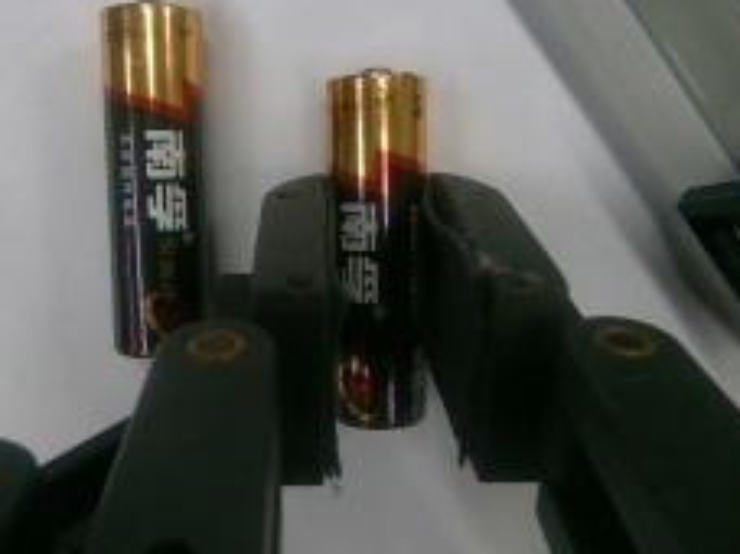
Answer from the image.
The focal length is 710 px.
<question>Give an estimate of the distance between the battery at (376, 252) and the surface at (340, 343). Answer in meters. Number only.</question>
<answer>0.013</answer>
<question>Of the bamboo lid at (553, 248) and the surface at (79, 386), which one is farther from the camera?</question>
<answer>Not in view</answer>
